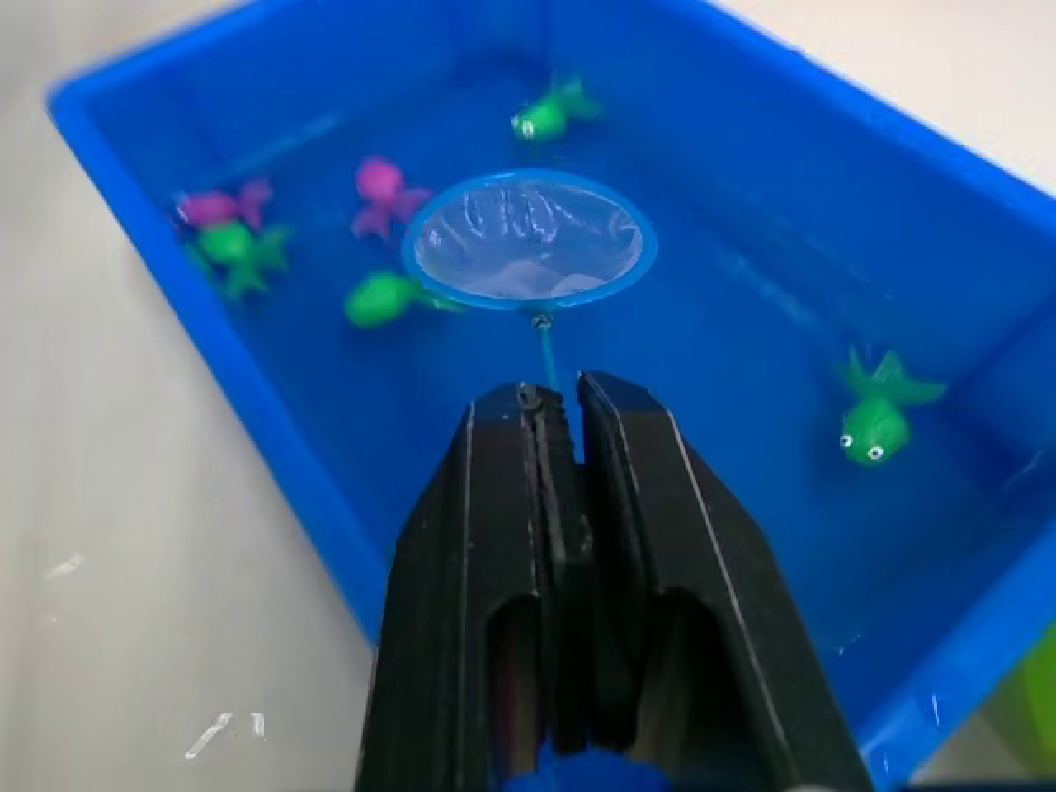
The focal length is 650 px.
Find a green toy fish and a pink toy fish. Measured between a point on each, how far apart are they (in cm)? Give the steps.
Green toy fish: at (875, 428), depth ≈ 17.1 cm
Pink toy fish: at (380, 180), depth ≈ 24.1 cm
Offset in the image plane ≈ 17.2 cm
Depth offset = 24.1 - 17.1 = 7.0 cm
Distance = √(offset in the image plane² + depth offset²) = √(17.2² + 7.0²) = 18.6 cm
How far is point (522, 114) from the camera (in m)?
0.256
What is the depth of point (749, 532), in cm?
6.3
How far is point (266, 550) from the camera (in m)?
0.186
